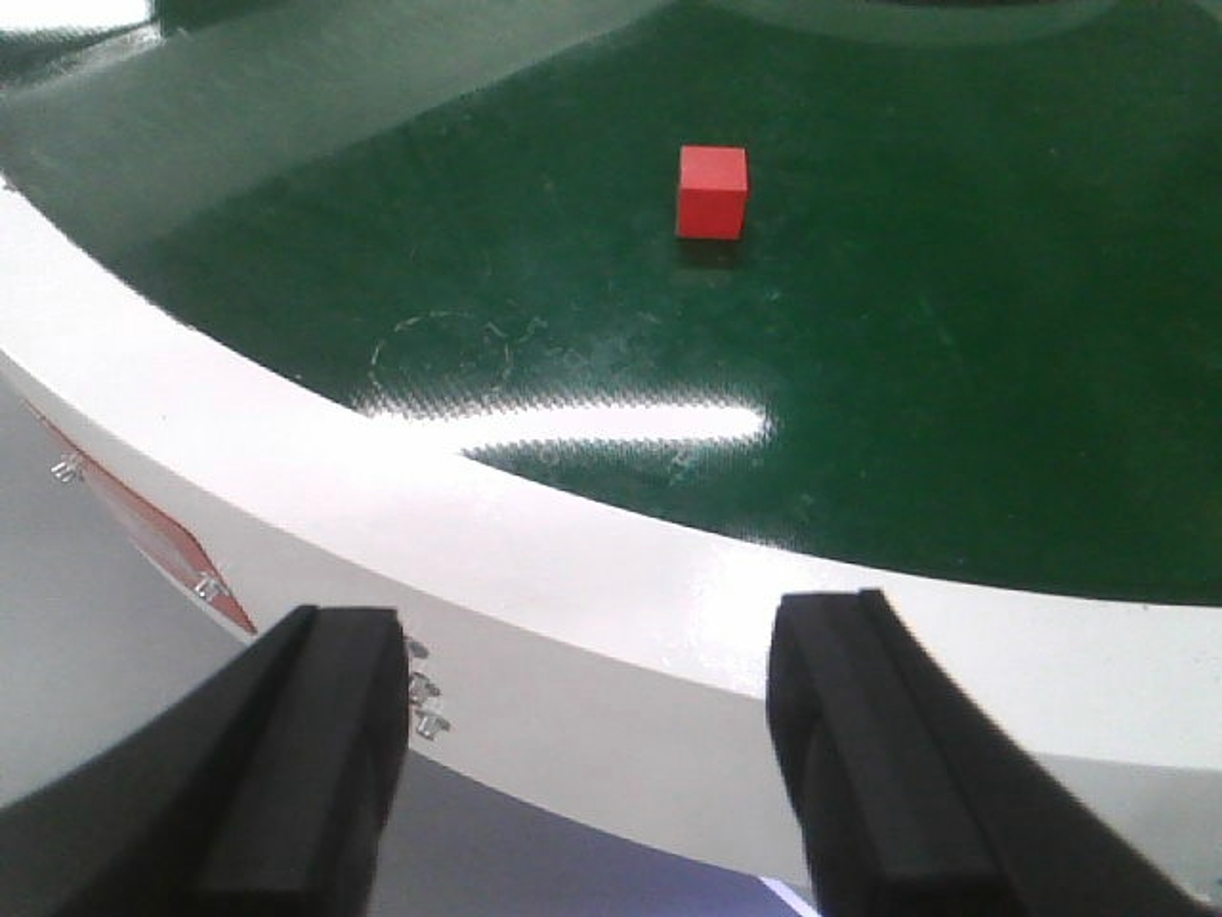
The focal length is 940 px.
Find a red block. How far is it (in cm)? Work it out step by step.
Position in the image: (715, 190)
Opposite edges: (710, 237), (715, 147)
Size in the image = √((715 − 710)² + (237 − 147)²) = 90 px
Real size ≈ 4.8 cm
Distance from the camera = focal length × real size ÷ size in the image = 940 × 4.8 ÷ 90 = 50.1 cm
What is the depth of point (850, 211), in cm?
53.7
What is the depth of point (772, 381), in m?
0.458
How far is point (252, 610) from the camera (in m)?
0.441
